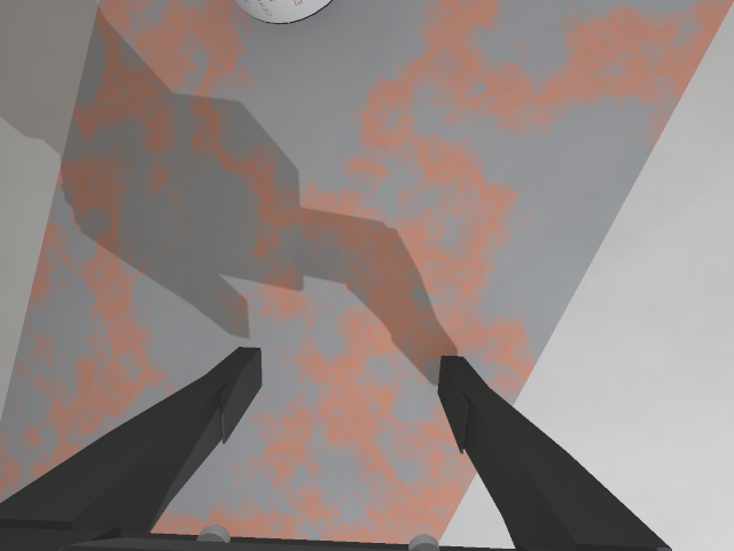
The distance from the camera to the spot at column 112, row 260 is 177 mm.
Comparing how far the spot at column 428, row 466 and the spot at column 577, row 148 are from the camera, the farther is the spot at column 428, row 466.
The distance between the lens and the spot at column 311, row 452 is 156 mm.
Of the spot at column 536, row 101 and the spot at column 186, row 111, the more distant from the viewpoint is the spot at column 186, row 111.
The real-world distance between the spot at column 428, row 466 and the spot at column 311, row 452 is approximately 61 mm.
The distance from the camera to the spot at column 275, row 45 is 145 mm.
